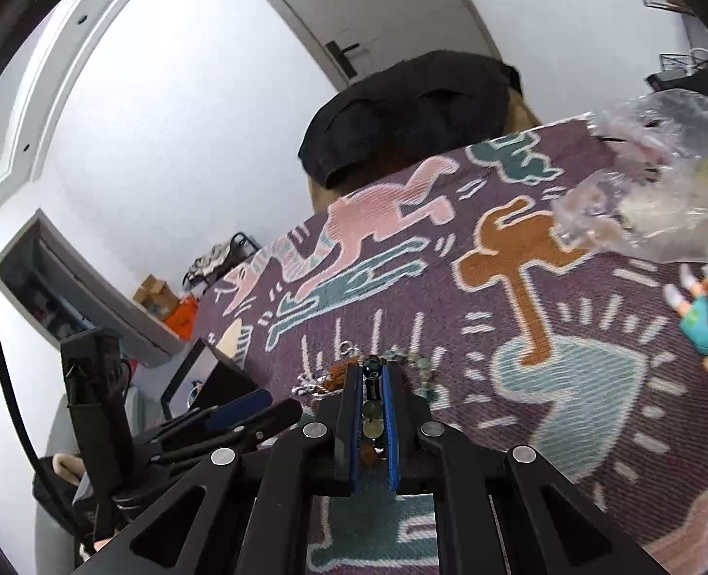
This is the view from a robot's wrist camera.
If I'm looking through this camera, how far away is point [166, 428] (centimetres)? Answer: 18.5 centimetres
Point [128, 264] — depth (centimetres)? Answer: 211.4 centimetres
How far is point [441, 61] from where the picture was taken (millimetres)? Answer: 455 millimetres
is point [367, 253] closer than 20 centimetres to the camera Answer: No
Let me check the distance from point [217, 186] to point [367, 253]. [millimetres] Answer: 1708 millimetres
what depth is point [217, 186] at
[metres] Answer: 1.702 metres
